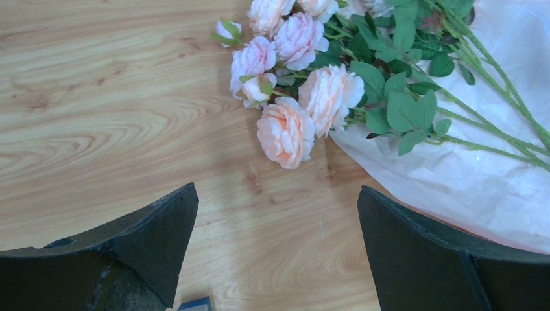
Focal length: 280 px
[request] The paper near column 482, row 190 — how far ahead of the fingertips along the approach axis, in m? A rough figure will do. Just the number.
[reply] 0.11
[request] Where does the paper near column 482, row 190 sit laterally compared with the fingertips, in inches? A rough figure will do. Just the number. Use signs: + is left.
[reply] -10
